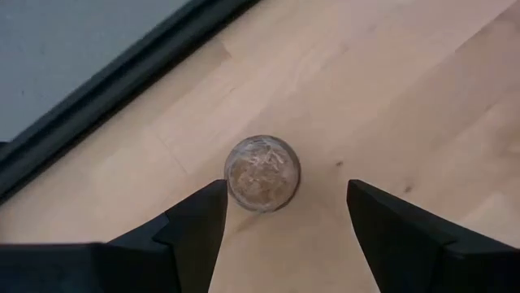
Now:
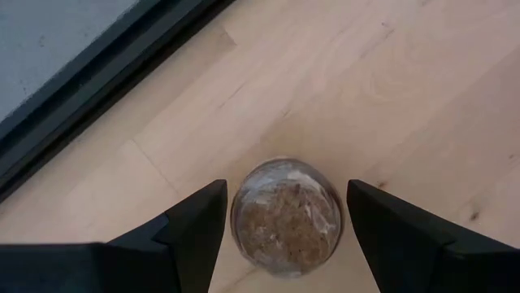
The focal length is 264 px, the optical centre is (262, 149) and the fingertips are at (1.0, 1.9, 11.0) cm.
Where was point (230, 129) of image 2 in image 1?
[225, 119]
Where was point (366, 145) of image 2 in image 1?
[327, 133]
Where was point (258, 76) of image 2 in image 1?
[247, 80]
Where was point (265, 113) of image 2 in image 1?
[251, 108]
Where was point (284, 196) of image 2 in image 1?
[260, 153]
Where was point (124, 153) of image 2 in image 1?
[142, 136]
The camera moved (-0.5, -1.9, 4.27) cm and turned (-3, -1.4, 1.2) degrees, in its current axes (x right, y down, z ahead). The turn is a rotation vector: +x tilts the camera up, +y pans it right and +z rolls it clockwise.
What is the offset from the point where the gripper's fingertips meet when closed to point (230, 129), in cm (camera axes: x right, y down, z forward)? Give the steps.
Match in image 1: (225, 119)
Lens distortion: small
With the camera's turn undone = (225, 119) rotated by (3, 1.4, -1.2) degrees = (231, 106)
Disparity in y = 106 − 129 = -23 px
Pixels from centre = 106 − 149 = -43 px
Depth = (focal length × move down − pixels from centre × move ahead) / disparity = (264 × (-1.9) − (-43) × 4.27) / (-23) = (-501.6 − (-183.61)) / (-23) = -317.99 / (-23) = 13.8 cm
Right of the camera = (x − centre x) × depth / focal length = (230 − 262) × 13.8 / 264 = -1.7 cm
Down from the camera = (y − centre y) × depth / focal length = (129 − 149) × 13.8 / 264 = -1.0 cm
From the fingertips = (right, down, depth) − fingertips = (-1.7, -1.0, 13.8) − (1.0, 1.9, 11.0) = (-2.7, -2.9, 2.8) cm
Between the fingers? no
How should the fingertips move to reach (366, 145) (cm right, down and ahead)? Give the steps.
Match in image 1: (327, 133)
Lens distortion: small
With the camera's turn undone = (327, 133) rotated by (3, 1.4, -1.2) degrees = (334, 117)
Disparity in x = 334 − 366 = -32 px
Pixels from centre = 334 − 262 = 72 px
Depth = (focal length × move right − pixels from centre × move ahead) / disparity = (264 × (-0.5) − 72 × 4.27) / (-32) = (-132 − 307.44) / (-32) = -439.44 / (-32) = 13.7 cm
Right of the camera = (x − centre x) × depth / focal length = (366 − 262) × 13.7 / 264 = 5.4 cm
Down from the camera = (y − centre y) × depth / focal length = (145 − 149) × 13.7 / 264 = -0.2 cm
From the fingertips = (right, down, depth) − fingertips = (5.4, -0.2, 13.7) − (1.0, 1.9, 11.0) = (4.4, -2.1, 2.7) cm
Between the fingers? no
